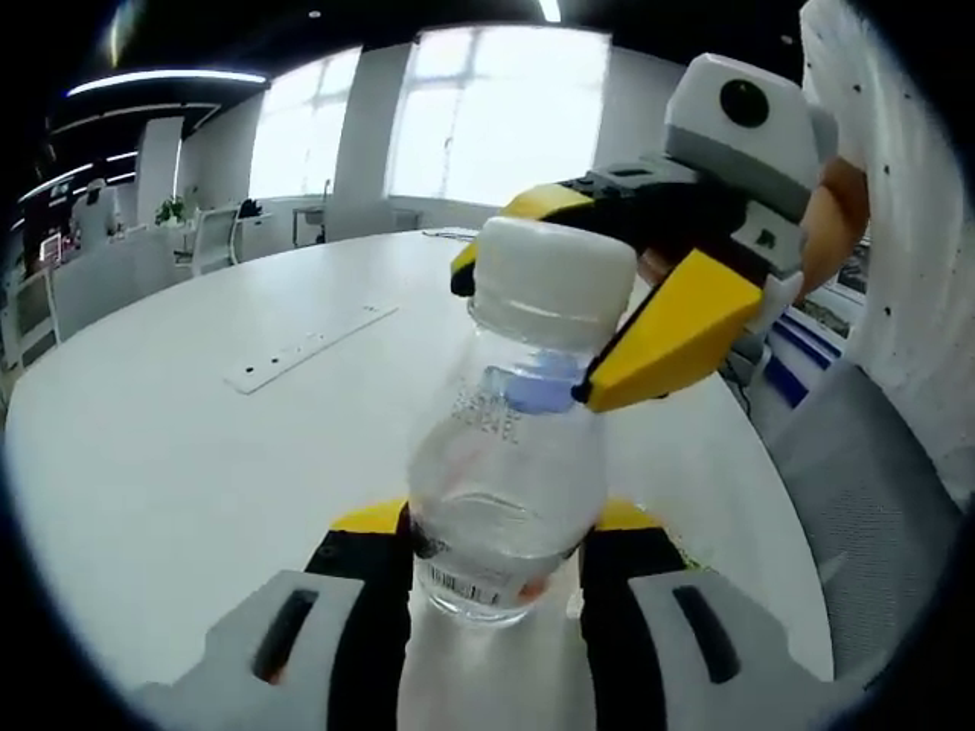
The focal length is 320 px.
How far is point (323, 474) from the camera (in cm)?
19.3
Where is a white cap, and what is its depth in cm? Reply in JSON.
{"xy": [553, 285], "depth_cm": 5.1}
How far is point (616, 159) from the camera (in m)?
1.925
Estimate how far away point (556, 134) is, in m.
1.996
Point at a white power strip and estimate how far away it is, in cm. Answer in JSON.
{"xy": [252, 373], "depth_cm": 27.1}
